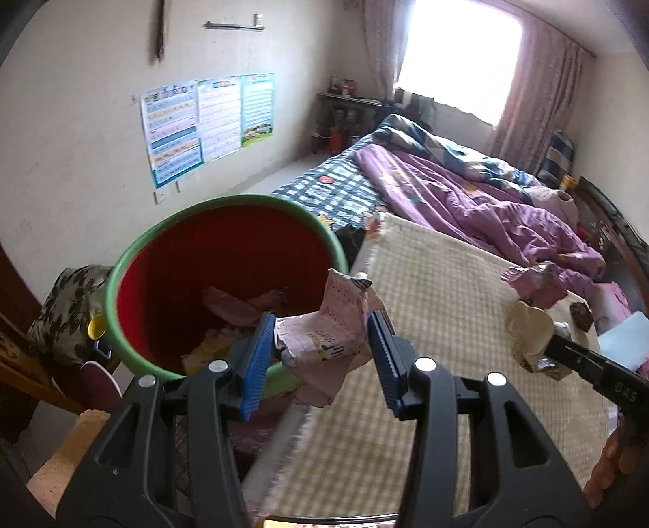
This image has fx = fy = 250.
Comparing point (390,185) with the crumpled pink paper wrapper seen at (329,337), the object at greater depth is point (390,185).
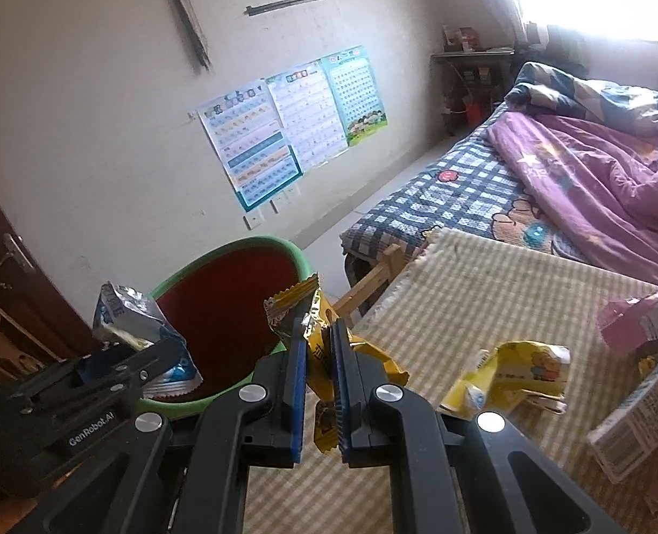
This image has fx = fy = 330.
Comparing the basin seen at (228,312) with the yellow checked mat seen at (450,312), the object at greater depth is the basin.
